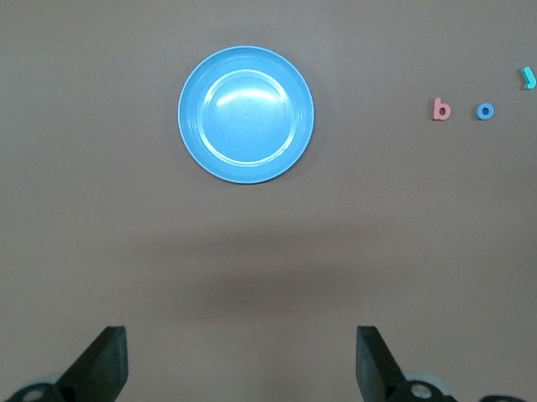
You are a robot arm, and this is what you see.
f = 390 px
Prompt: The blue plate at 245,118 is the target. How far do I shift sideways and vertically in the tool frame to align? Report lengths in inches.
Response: 0.9 in to the left and 5.1 in up

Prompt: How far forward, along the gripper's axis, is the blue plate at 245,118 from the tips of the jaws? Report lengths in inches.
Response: Roughly 16.9 in

